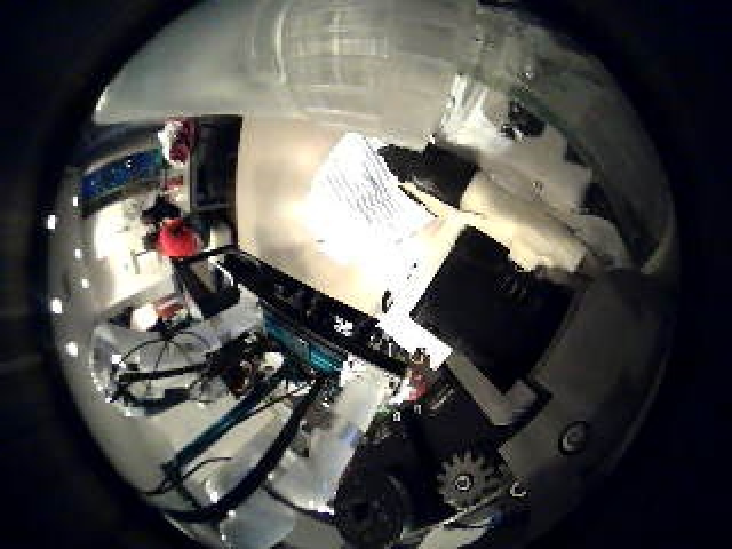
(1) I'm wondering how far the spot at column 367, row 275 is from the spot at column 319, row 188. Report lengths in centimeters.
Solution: 19.8 cm
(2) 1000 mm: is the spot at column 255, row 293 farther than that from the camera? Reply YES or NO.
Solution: NO
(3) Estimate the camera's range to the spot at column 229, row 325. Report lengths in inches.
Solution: 17.8 in
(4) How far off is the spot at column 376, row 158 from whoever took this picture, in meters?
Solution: 0.254 m
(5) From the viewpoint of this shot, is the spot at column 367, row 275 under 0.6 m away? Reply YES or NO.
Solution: YES
